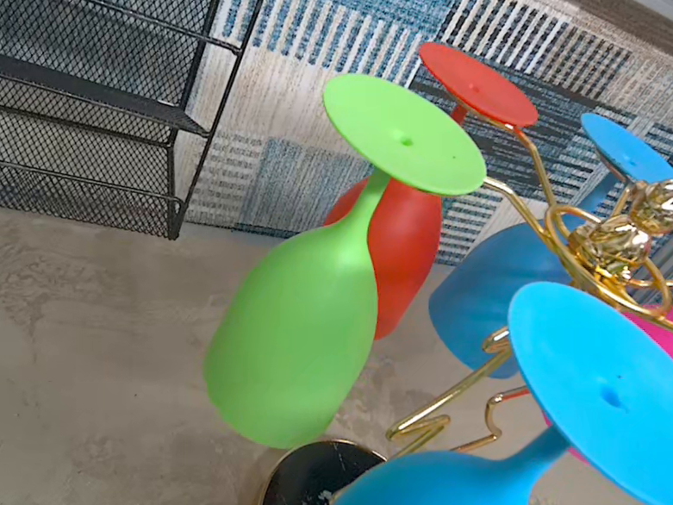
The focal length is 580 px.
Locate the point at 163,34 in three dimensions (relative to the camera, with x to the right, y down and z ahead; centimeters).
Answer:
(-15.1, -17.6, 49.4)

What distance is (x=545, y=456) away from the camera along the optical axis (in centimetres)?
19.8

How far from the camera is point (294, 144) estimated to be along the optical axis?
0.63 metres

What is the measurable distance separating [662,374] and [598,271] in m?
0.08

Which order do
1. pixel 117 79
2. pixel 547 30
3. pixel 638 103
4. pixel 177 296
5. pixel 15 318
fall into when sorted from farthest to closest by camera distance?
1. pixel 638 103
2. pixel 547 30
3. pixel 177 296
4. pixel 117 79
5. pixel 15 318

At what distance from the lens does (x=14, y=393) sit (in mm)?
415

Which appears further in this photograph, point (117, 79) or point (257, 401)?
point (117, 79)

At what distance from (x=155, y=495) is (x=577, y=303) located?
1.084 feet

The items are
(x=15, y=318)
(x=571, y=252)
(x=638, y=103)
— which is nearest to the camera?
(x=571, y=252)

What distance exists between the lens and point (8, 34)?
1.550 ft

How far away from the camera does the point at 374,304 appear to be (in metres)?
0.28

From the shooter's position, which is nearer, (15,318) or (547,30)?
(15,318)

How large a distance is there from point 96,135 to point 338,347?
366 millimetres

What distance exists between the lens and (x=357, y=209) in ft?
0.86

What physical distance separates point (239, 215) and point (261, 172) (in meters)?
0.06

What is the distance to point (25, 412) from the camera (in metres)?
0.41

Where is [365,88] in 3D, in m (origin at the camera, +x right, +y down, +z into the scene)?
(0.012, -0.067, 0.251)

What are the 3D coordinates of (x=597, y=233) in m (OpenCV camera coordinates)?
(0.121, -0.008, 0.273)

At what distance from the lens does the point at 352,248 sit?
26.3cm

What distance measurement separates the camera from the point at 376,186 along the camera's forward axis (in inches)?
10.05

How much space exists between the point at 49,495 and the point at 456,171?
0.33 m

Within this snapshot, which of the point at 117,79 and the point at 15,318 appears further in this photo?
the point at 117,79
